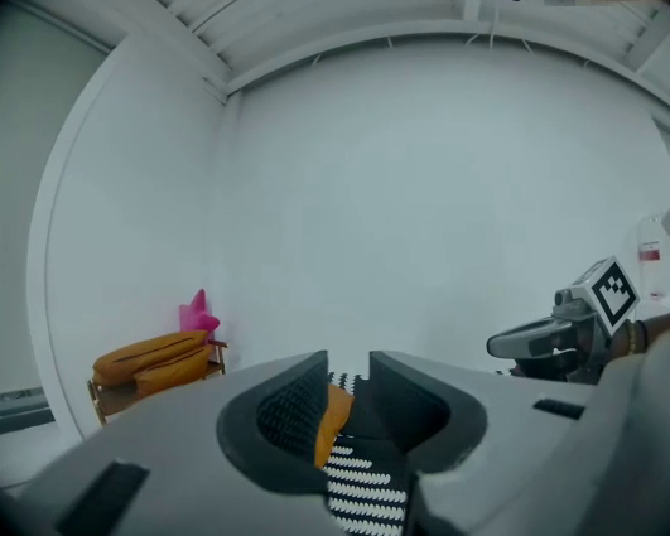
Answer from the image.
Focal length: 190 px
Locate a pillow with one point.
(333, 421)
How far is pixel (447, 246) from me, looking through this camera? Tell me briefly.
The distance between the lens and pixel (447, 246) is 73.1cm.
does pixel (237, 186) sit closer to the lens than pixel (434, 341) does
No
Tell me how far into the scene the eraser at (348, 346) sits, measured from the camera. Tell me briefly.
I can't spot any eraser.
